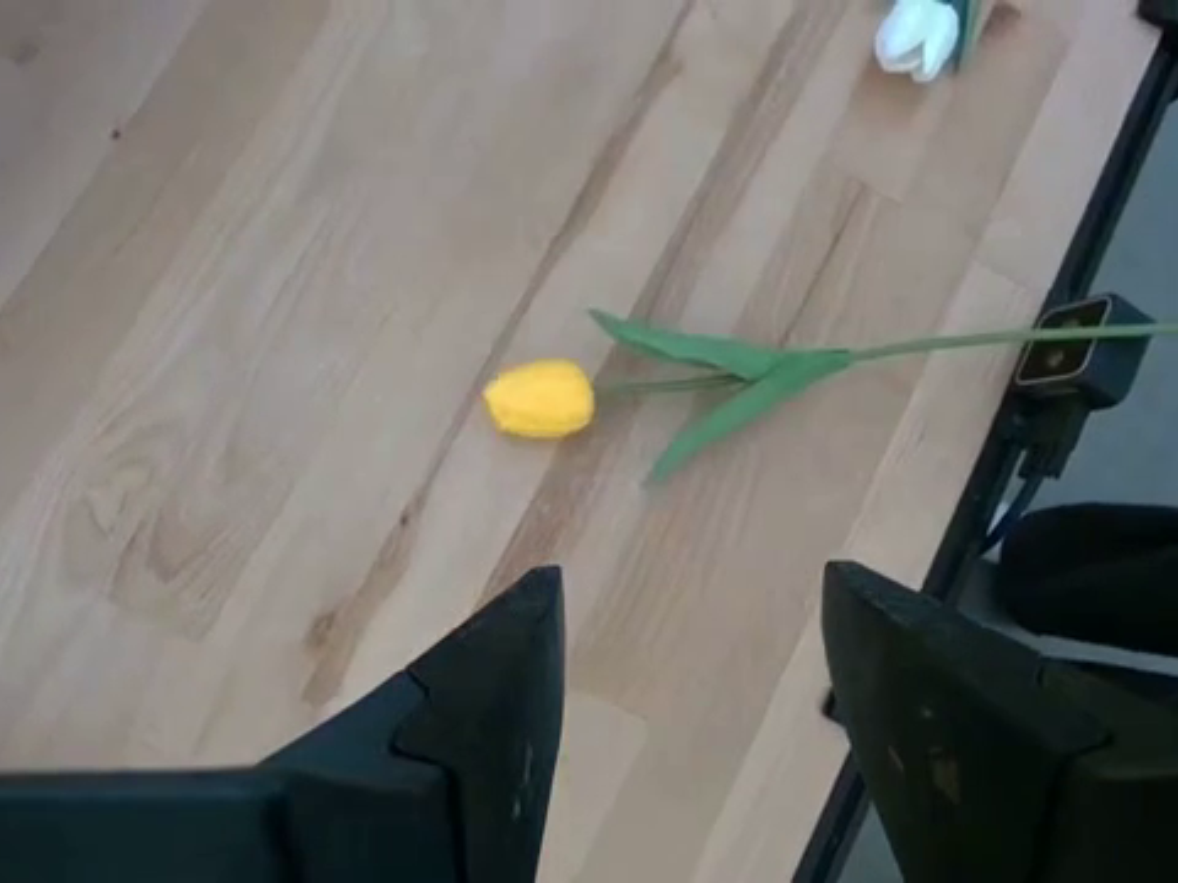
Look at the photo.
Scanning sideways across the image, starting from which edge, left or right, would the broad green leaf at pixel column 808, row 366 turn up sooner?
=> right
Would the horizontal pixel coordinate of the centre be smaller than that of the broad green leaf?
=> yes
